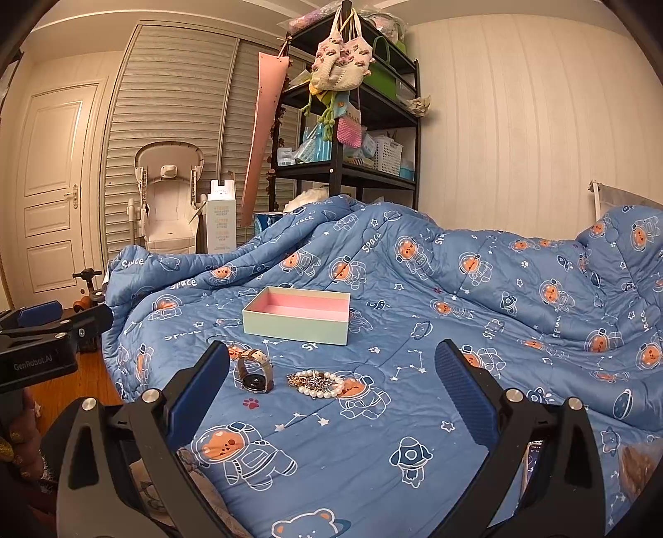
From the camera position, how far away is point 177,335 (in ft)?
1.310

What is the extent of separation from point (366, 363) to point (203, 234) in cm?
145.1

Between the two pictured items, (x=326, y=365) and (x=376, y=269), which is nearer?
(x=326, y=365)

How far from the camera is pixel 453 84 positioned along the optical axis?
3.934ft

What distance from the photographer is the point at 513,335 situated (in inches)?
18.52

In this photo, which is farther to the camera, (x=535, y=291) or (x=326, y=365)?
(x=535, y=291)

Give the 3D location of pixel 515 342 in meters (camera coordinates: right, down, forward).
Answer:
(0.382, 0.155, 0.409)

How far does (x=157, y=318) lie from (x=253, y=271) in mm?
313

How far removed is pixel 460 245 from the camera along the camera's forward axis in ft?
2.203

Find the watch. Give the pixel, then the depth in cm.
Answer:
[254, 372], 34.7 cm

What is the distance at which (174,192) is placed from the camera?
4.577 ft

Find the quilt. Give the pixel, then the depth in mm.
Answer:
[415, 414], 280 mm

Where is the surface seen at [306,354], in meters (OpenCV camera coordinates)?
(-0.041, 0.147, 0.414)

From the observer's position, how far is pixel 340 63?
77.5cm

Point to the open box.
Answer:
(296, 316)

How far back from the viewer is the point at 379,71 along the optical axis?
107.5 centimetres

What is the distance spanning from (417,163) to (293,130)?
1.189 meters

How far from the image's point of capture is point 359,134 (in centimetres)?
99.1

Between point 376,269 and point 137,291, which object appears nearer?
point 137,291

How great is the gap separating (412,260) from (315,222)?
1.049 ft
